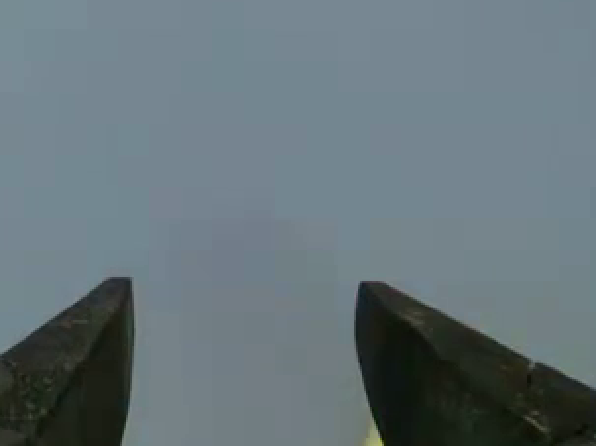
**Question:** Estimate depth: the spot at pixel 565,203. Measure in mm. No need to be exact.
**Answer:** Roughly 267 millimeters

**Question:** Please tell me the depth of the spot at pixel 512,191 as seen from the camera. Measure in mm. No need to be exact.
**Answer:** Roughly 266 millimeters

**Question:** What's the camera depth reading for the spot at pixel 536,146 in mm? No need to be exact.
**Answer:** Roughly 262 millimeters

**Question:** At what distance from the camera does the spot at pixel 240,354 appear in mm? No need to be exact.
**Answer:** Roughly 279 millimeters

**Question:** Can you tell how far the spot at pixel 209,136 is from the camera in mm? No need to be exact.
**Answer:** Roughly 257 millimeters

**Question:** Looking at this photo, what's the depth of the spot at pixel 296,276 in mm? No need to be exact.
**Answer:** Roughly 271 millimeters

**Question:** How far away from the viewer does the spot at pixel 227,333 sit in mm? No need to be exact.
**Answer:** Roughly 276 millimeters

